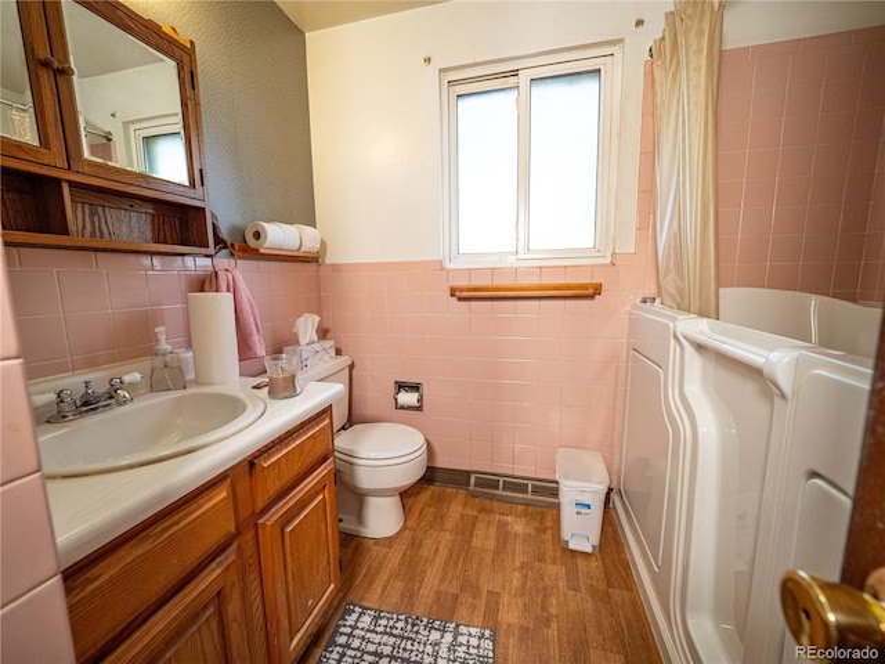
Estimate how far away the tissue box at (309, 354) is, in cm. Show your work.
Endpoints: (283, 353), (334, 345)
Real size ≈ 24.9 cm
Apparent size = √((334 - 283)² + (353 - 345)²) = 52 px
Focal length ≈ 350 px
Distance from the camera = focal length · real size / apparent size = 350 · 24.9 / 52 = 167.6 cm
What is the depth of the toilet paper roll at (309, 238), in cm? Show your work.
Endpoints: (308, 225), (308, 253)
Real size ≈ 13.5 cm
Apparent size = 253 - 225 = 28 px
Distance from the camera = focal length · real size / apparent size = 350 · 13.5 / 28 = 168.8 cm
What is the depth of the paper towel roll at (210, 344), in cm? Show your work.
Endpoints: (209, 292), (217, 385)
Real size ≈ 28.9 cm
Apparent size = √((217 - 209)² + (385 - 292)²) = 93 px
Distance from the camera = focal length · real size / apparent size = 350 · 28.9 / 93 = 108.8 cm
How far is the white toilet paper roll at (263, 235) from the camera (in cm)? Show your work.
Endpoints: (244, 235), (282, 235)
Real size ≈ 15.2 cm
Apparent size = 282 - 244 = 38 px
Distance from the camera = focal length · real size / apparent size = 350 · 15.2 / 38 = 140.0 cm
